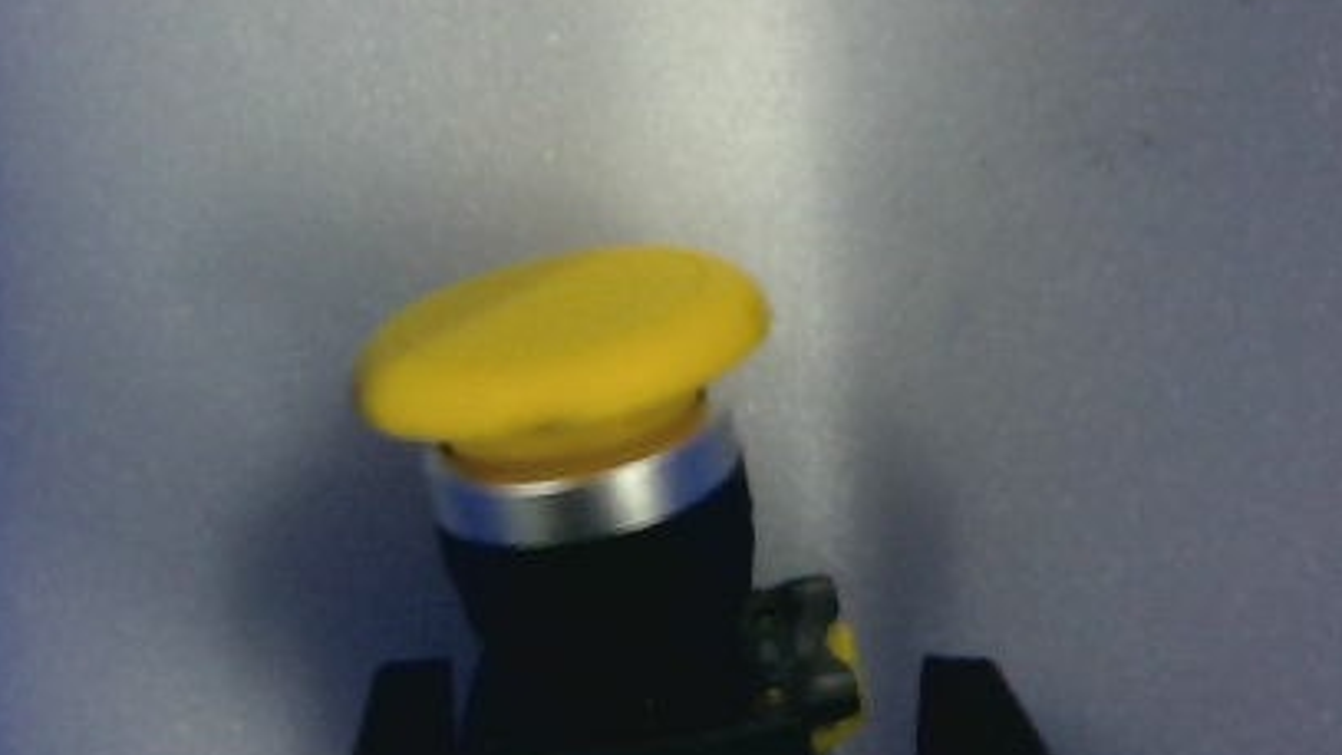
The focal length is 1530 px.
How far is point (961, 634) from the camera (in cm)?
16.6
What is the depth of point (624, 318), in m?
0.140
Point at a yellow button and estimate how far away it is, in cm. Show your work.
Position in the image: (552, 364)
Edges: (359, 401), (765, 327)
Size in pixels = sqrt((765 - 359)^2 + (401 - 327)^2) = 413 px
Physical size ≈ 3.8 cm
Depth = focal length * physical size / size in pixels = 1530 * 3.8 / 413 = 14.1 cm
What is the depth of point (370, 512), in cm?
16.9
